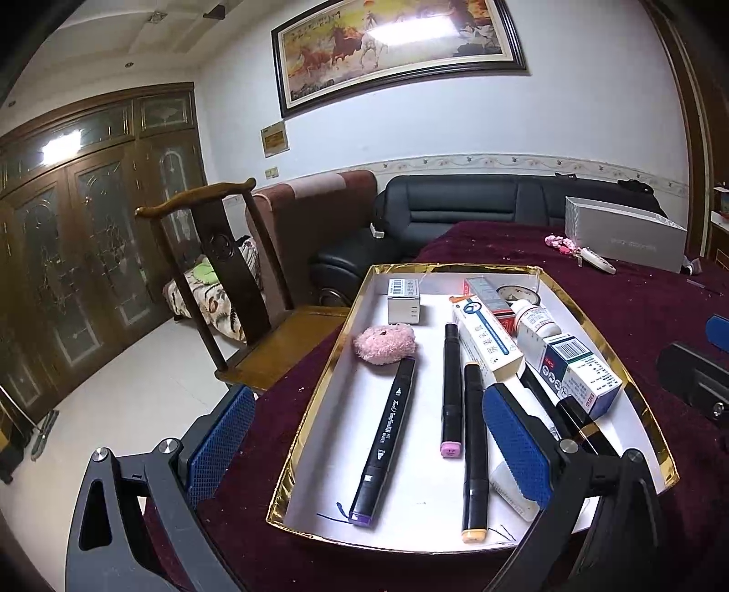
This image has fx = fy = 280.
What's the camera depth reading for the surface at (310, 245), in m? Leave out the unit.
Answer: 1.35
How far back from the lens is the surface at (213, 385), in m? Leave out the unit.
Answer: 1.39
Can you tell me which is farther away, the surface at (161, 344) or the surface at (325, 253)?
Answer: surface at (161, 344)
